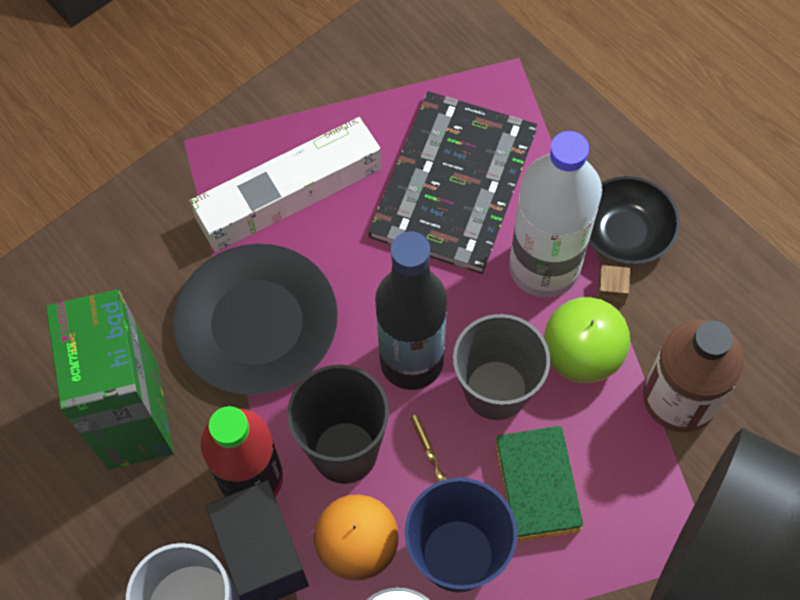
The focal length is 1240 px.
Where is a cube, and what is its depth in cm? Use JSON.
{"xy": [613, 284], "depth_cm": 115.9}
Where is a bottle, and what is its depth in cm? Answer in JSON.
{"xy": [554, 218], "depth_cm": 104.4}
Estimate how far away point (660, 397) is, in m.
1.088
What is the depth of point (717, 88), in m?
2.328
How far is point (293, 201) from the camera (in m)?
1.204
